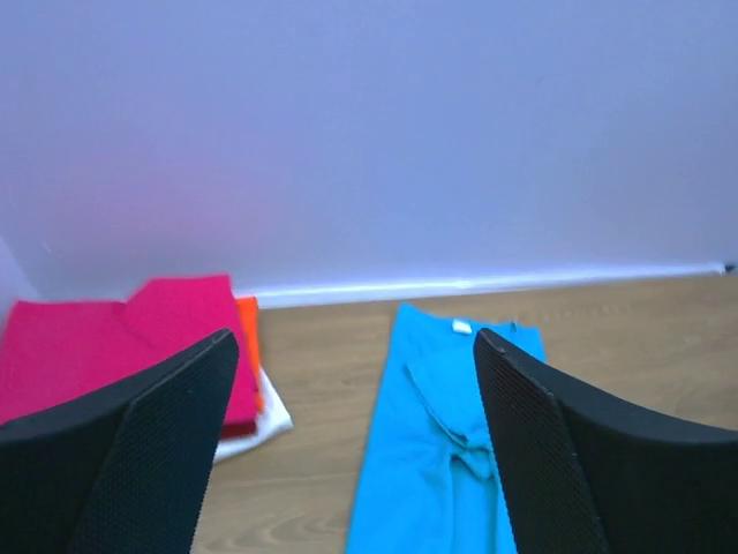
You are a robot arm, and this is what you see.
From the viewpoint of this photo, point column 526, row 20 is 48.9 cm away.
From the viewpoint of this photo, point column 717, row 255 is 83.1 cm away.
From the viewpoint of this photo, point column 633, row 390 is 61.9 cm away.
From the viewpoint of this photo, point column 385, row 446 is 52.6 cm away.
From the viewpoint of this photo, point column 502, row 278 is 75.9 cm away.
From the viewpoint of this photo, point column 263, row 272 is 67.2 cm away.
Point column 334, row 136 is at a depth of 54.5 cm.
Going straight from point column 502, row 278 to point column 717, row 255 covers 43.3 cm.
